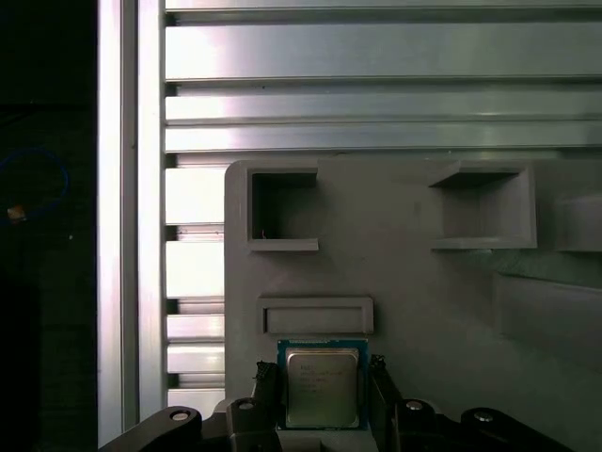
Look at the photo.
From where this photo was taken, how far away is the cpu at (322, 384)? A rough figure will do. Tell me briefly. 15cm, roughly.
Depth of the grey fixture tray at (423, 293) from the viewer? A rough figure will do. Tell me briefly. The grey fixture tray at (423, 293) sits about 20cm away.
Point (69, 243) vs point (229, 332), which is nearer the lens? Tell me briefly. Point (229, 332) is the nearer one.
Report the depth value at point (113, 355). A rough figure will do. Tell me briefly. It's about 20cm away.
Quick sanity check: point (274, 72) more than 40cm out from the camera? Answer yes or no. No.
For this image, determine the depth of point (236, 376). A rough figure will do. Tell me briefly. Somewhere near 19cm.
